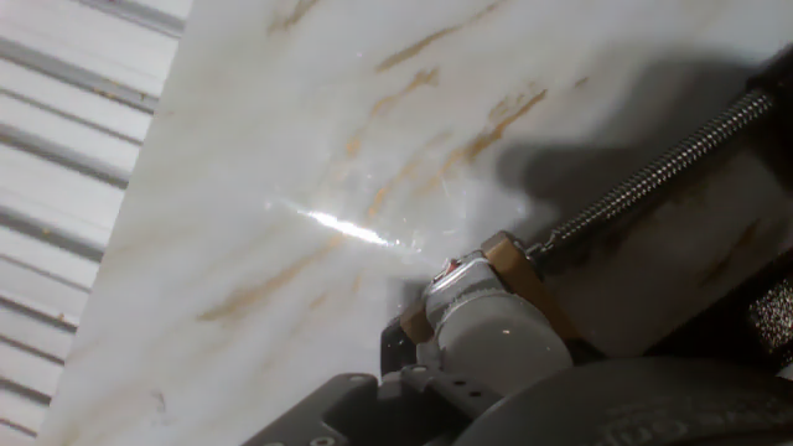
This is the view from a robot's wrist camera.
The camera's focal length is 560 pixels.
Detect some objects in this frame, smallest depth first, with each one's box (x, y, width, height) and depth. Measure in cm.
white slatted panel: [0, 0, 177, 95]; 31.0 cm
white slatted panel: [0, 59, 151, 82]; 31.2 cm
white slatted panel: [0, 94, 139, 86]; 31.3 cm
white slatted panel: [0, 144, 123, 105]; 31.5 cm
white slatted panel: [0, 227, 98, 62]; 31.8 cm
white slatted panel: [0, 258, 88, 68]; 31.9 cm
white slatted panel: [0, 306, 73, 55]; 32.1 cm
white slatted panel: [0, 342, 62, 54]; 32.2 cm
white slatted panel: [0, 388, 47, 43]; 32.3 cm

